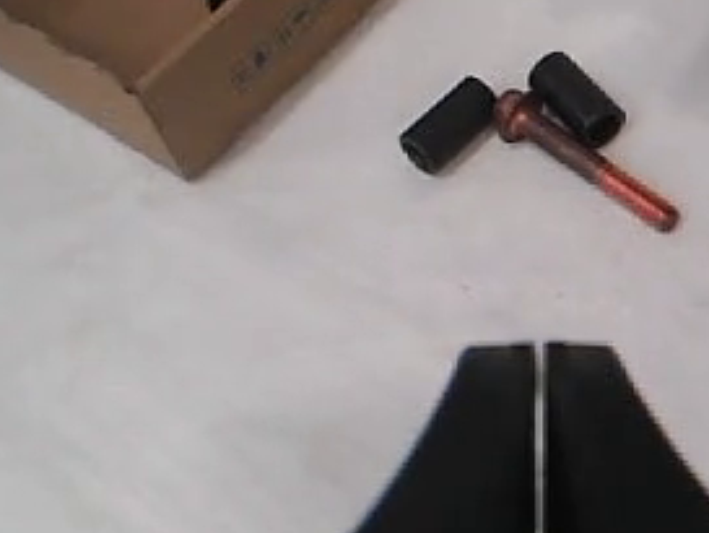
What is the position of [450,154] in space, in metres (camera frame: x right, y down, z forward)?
(0.032, -0.037, 0.429)

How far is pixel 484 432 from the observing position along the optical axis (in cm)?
9.9

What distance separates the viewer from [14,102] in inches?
19.73

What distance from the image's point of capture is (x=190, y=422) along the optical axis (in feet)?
1.36

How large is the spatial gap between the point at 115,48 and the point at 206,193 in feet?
0.28

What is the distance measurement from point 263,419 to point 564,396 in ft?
1.01

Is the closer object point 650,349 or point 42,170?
point 650,349

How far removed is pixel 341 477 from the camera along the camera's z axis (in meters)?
0.39

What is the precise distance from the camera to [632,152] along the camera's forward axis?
0.42 metres

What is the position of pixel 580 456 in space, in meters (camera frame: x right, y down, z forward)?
(0.016, 0.014, 0.095)

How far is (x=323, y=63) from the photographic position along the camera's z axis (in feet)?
1.55

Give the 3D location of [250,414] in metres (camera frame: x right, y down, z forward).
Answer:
(-0.031, 0.044, 0.409)

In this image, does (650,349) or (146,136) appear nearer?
(650,349)

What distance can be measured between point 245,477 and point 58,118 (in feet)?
0.55

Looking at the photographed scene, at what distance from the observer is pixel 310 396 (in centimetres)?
40.7

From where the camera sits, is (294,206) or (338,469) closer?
(338,469)

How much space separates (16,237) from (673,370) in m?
0.23

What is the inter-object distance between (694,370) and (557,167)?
0.283ft

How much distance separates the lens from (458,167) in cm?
43.7

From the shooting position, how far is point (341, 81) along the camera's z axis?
468mm
